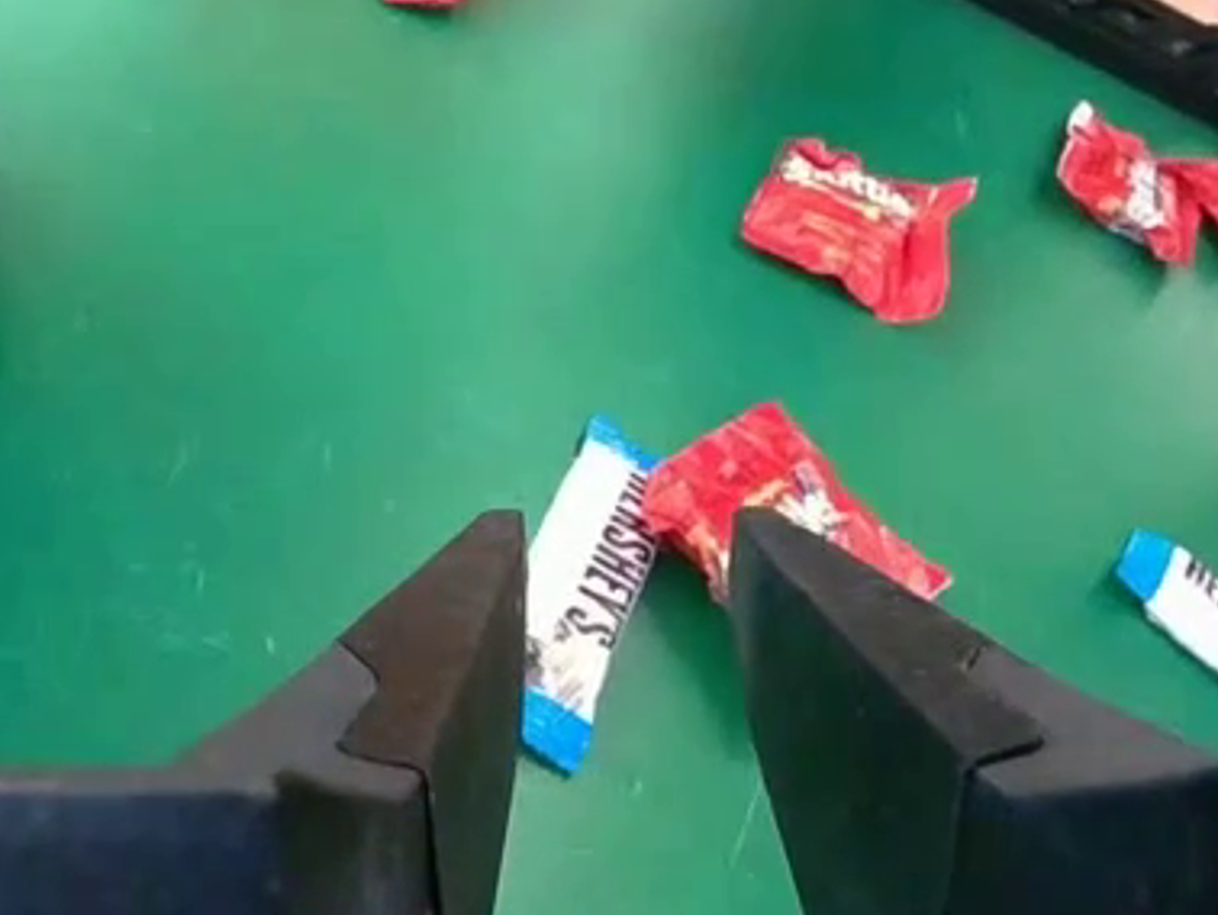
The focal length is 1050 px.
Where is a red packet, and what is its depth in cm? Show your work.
Position in the image: (849, 223)
Opposite edges: (752, 201), (947, 255)
Apparent size = √((947 − 752)² + (255 − 201)²) = 202 px
Physical size ≈ 7.3 cm
Distance from the camera = focal length × physical size / apparent size = 1050 × 7.3 / 202 = 37.9 cm
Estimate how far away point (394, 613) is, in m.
0.079
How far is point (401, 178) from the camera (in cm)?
33.4
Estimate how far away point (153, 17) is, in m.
0.345
